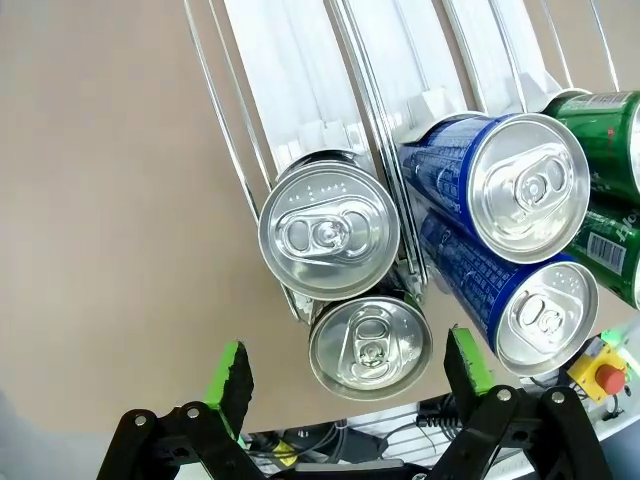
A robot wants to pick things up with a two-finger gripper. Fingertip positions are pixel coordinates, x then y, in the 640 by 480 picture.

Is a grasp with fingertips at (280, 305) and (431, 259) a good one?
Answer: Yes

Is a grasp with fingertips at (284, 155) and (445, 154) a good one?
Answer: No

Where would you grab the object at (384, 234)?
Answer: [[282, 292], [416, 248]]

